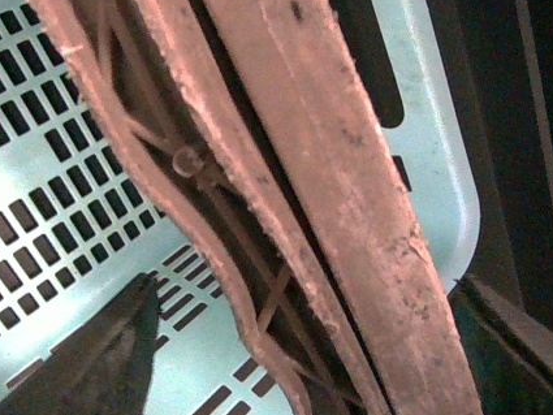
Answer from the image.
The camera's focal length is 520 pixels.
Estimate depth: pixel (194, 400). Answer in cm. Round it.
~27 centimetres
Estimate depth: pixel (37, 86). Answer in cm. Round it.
~32 centimetres
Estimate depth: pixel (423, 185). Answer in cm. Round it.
~31 centimetres
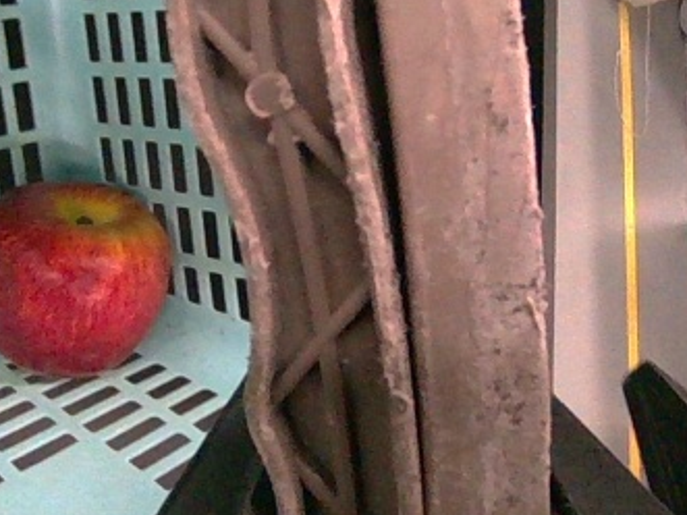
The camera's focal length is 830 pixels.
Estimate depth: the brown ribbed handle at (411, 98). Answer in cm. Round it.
~7 centimetres
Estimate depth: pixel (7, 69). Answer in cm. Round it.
~33 centimetres
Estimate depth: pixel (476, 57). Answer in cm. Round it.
~7 centimetres
